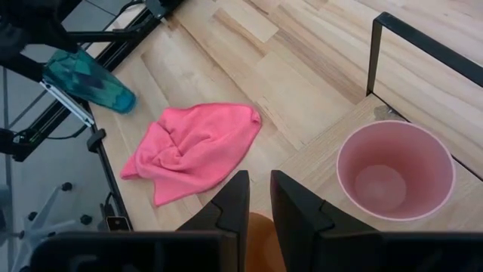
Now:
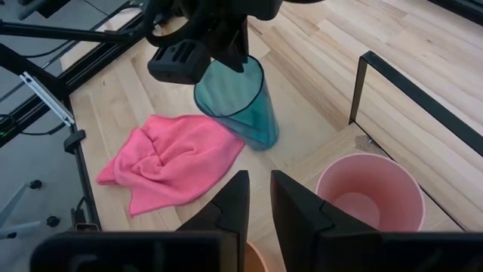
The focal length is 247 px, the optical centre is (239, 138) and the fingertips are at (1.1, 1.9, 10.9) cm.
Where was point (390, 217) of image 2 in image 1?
[418, 187]
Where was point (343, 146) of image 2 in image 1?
[361, 119]
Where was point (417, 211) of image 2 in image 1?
[447, 176]
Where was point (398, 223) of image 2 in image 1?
[428, 191]
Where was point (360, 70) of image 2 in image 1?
[374, 35]
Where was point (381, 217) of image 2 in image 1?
[408, 188]
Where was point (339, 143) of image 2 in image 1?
[357, 117]
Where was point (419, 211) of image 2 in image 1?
[448, 175]
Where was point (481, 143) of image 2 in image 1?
out of view
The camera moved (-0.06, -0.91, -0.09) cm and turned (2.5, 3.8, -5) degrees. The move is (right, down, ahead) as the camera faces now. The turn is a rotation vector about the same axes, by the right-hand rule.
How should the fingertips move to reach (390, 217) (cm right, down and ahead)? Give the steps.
Same point in image 1: (418, 187)
Lens distortion: small
Corrected for the turn = (418, 187) rotated by (-2.5, -3.8, 5) degrees = (391, 210)
Disparity in y = 210 − 217 = -7 px, too small to triangulate
Depth ≈ 25.7 cm
Right of the camera ≈ 15.9 cm
Down from the camera ≈ 8.4 cm
Offset = (right, down, depth) − fingertips = (15.9, 8.4, 25.7) − (1.1, 1.9, 10.9) = (14.8, 6.5, 14.8) cm
Would closing now pinch that exact spot? no
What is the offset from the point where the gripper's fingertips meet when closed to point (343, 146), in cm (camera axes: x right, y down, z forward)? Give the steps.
Same point in image 1: (361, 119)
Lens distortion: small
Corrected for the turn = (361, 119) rotated by (-2.5, -3.8, 5) degrees = (342, 140)
Disparity in y = 140 − 146 = -6 px, too small to triangulate
Depth ≈ 33.3 cm
Right of the camera = (x − centre x) × depth ÷ focal length = (343 − 239) × 33.3 ÷ 247 = 14.0 cm
Down from the camera = (y − centre y) × depth ÷ focal length = (146 − 138) × 33.3 ÷ 247 = 1.1 cm
Offset = (right, down, depth) − fingertips = (14.0, 1.1, 33.3) − (1.1, 1.9, 10.9) = (12.9, -0.8, 22.4) cm
Would closing now pinch that exact spot? no
